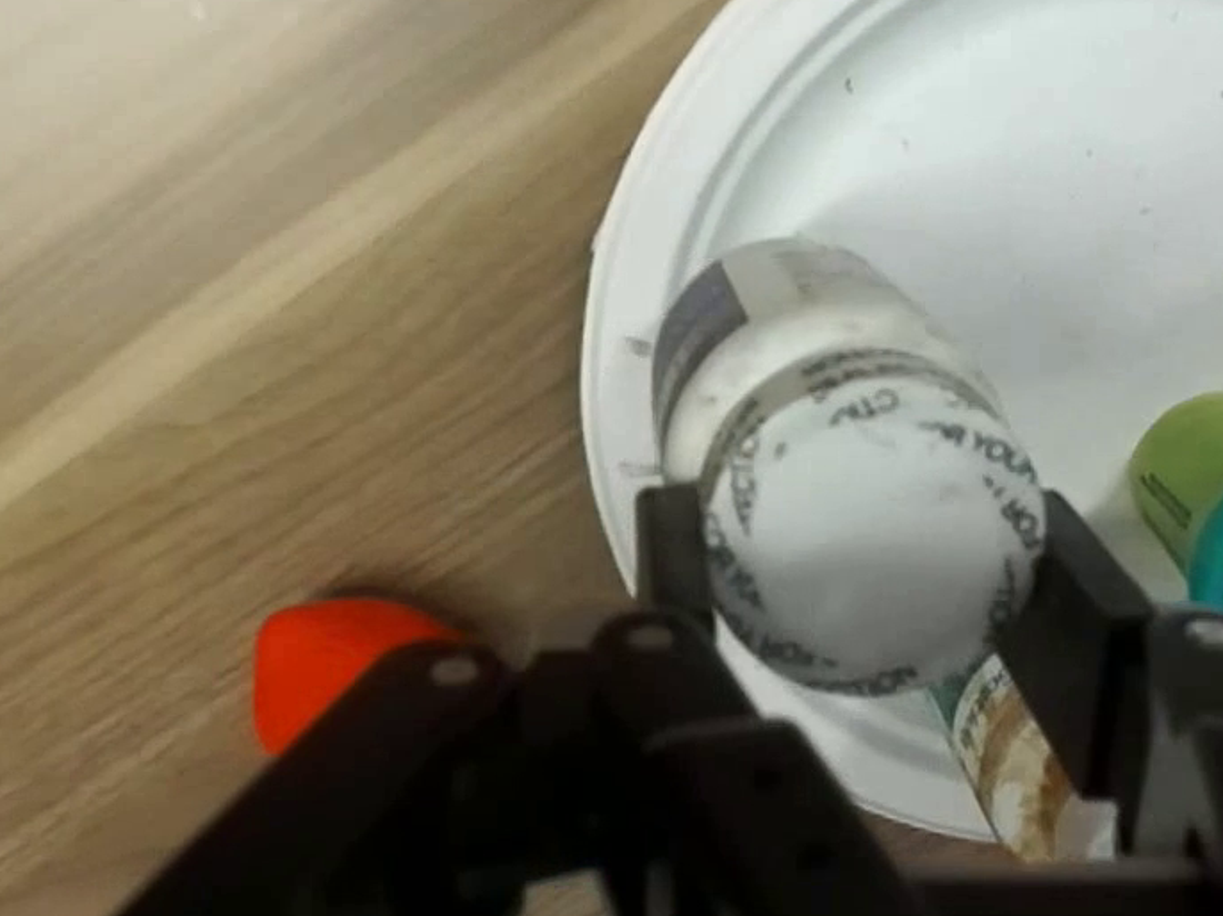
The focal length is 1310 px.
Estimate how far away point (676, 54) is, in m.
0.261
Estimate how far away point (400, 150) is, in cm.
26.6
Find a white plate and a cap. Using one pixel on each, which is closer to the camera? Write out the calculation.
White plate: at (1198, 155), depth ≈ 26.5 cm
Cap: at (872, 524), depth ≈ 15.0 cm
Comparison: 15.0 < 26.5
Answer: cap
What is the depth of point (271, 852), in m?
0.094
